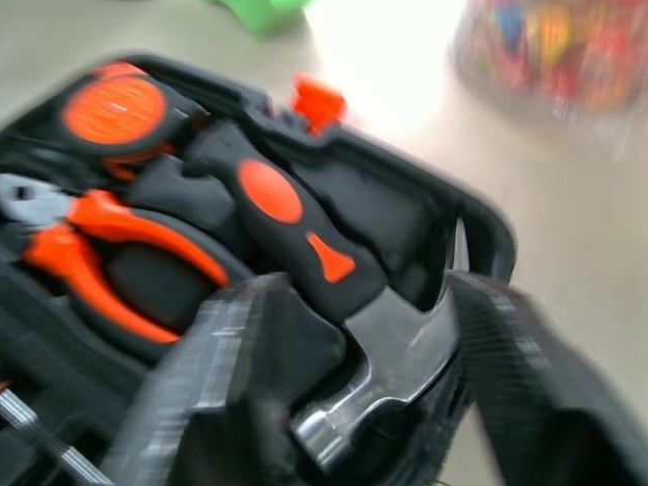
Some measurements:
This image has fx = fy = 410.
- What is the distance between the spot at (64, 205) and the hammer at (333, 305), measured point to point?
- Approx. 5 inches.
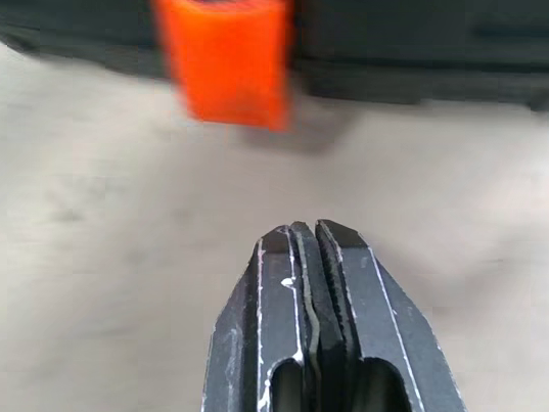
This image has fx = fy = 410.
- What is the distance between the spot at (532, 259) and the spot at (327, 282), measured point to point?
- Approx. 3 inches.
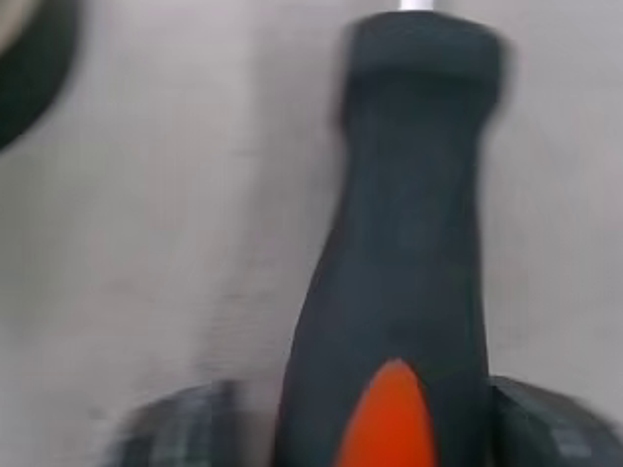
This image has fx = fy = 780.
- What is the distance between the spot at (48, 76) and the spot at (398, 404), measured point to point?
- Approx. 3 inches.
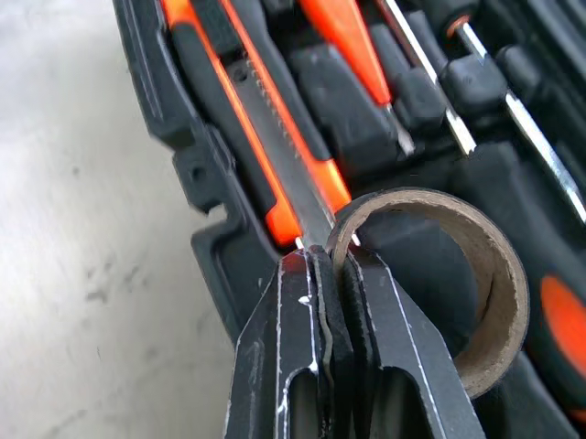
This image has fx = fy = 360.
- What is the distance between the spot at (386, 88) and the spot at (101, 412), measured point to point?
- Approx. 6 inches.
